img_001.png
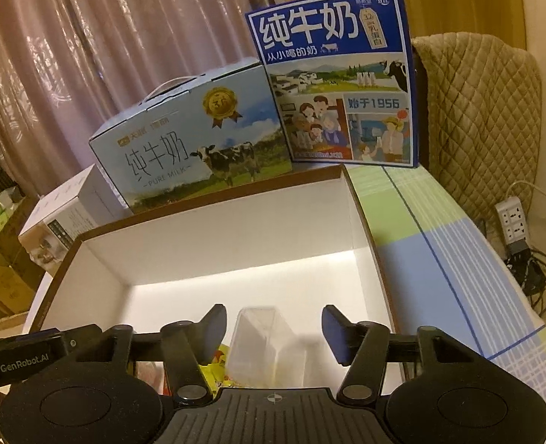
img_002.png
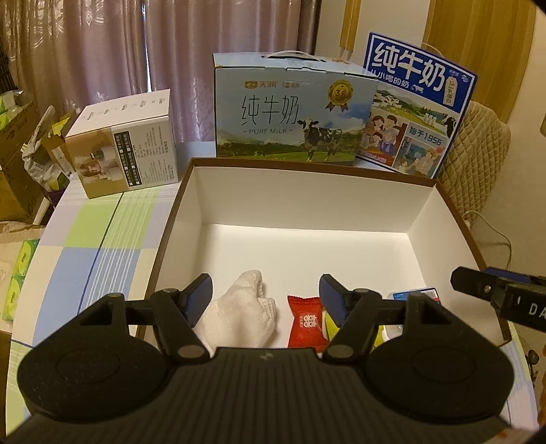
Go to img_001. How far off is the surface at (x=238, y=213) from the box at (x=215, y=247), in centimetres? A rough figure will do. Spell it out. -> six centimetres
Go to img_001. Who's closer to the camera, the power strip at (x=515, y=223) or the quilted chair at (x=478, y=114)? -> the quilted chair
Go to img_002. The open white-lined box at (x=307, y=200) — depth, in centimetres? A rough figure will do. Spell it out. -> thirty-four centimetres
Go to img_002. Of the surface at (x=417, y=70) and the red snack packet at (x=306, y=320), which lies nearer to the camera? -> the red snack packet at (x=306, y=320)
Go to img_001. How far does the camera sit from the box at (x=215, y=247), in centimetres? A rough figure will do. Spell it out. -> thirty-two centimetres
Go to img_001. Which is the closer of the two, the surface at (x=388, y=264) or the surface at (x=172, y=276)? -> the surface at (x=388, y=264)
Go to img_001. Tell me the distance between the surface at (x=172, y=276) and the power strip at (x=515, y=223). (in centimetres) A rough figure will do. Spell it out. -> seventy-seven centimetres
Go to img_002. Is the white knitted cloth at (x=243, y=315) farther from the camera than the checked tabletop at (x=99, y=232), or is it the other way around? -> the checked tabletop
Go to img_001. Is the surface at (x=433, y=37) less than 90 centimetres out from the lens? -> yes
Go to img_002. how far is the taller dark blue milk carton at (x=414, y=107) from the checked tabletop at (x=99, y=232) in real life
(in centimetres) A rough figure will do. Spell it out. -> sixty-one centimetres
